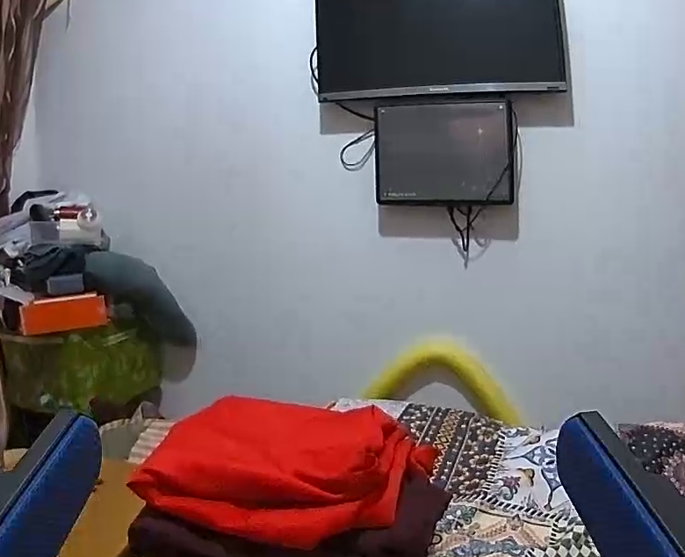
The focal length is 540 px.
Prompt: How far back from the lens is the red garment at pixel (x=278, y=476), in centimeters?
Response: That's 44.6cm.

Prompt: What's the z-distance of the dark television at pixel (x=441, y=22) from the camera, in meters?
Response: Somewhere near 1.378m.

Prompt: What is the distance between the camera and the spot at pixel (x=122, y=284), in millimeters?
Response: Estimated at 1603mm.

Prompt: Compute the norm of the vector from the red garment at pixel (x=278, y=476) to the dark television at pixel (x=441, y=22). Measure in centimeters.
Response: Estimated: 133.2cm.

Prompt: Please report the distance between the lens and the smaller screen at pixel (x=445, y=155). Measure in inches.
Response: Depth: 56.7in.

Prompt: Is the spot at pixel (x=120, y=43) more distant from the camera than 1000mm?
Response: yes

